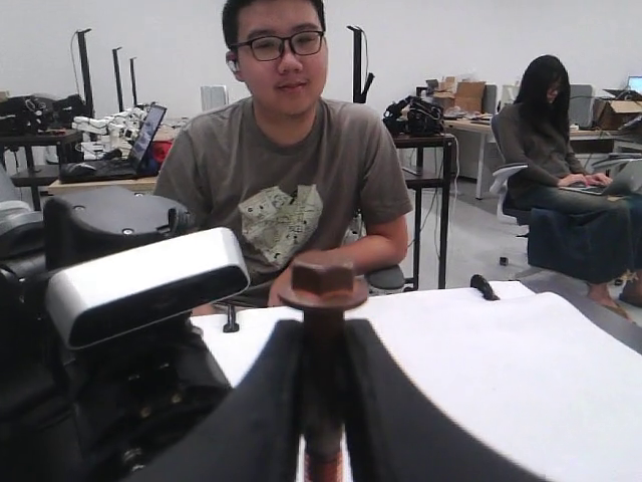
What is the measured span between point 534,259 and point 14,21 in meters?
3.909

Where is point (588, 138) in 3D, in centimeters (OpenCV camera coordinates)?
(181.4, -55.3, 336.6)

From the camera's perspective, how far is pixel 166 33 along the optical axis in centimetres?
388.6

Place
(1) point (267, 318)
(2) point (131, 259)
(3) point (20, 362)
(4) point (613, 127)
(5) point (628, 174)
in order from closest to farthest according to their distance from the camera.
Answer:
1. (2) point (131, 259)
2. (3) point (20, 362)
3. (1) point (267, 318)
4. (5) point (628, 174)
5. (4) point (613, 127)

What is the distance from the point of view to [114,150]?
2430mm

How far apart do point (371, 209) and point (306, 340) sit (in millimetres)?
757

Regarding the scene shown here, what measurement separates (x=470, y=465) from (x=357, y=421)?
0.104 ft

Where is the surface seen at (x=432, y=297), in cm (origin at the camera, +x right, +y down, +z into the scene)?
(17.6, 12.4, 77.8)

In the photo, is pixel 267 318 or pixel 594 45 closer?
pixel 267 318

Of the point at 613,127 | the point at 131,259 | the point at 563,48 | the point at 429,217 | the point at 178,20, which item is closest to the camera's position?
the point at 131,259

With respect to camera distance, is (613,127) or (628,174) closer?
(628,174)

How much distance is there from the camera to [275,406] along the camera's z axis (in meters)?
0.079

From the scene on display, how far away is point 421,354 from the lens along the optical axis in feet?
2.017

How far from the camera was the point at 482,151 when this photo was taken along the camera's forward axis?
428.2cm

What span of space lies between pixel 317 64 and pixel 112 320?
603 millimetres

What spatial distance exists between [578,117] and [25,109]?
3.498 meters

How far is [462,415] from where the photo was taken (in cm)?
50.4

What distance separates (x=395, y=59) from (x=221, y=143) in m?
3.775

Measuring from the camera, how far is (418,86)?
431.5cm

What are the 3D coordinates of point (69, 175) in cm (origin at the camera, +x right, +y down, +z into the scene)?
(-95.8, -16.8, 188.3)

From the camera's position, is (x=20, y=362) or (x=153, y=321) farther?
(x=20, y=362)

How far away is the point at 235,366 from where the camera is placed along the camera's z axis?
1.957 ft

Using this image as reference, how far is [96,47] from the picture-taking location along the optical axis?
3.809 metres
